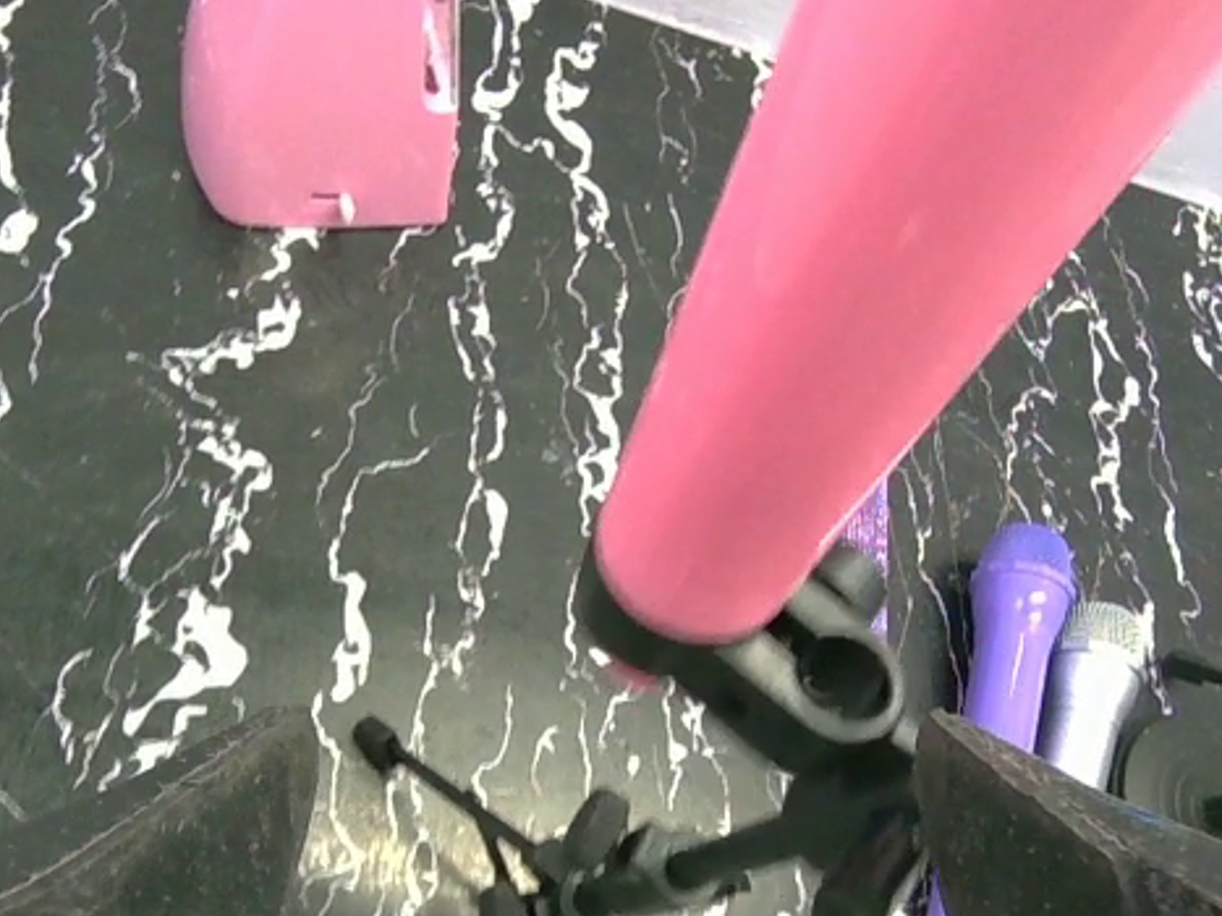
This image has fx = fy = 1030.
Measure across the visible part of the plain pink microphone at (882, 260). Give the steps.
Actual size ≈ 3.4 cm
Endpoints: (741, 147), (990, 346)
Apparent size = √((990 − 741)² + (346 − 147)²) = 319 px
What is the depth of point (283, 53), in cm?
38.9
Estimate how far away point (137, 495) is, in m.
0.396
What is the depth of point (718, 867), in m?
0.228
